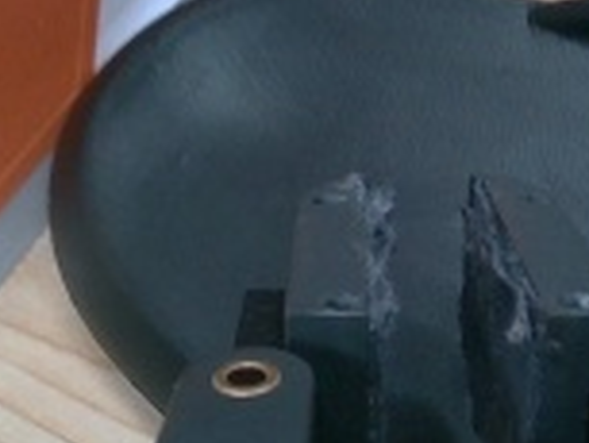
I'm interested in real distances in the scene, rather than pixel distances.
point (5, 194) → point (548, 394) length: 10.8 cm
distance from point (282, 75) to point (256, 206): 2.6 cm
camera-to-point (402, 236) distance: 11.1 cm
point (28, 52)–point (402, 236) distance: 7.2 cm
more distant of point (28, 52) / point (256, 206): Point (28, 52)
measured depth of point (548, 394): 7.6 cm
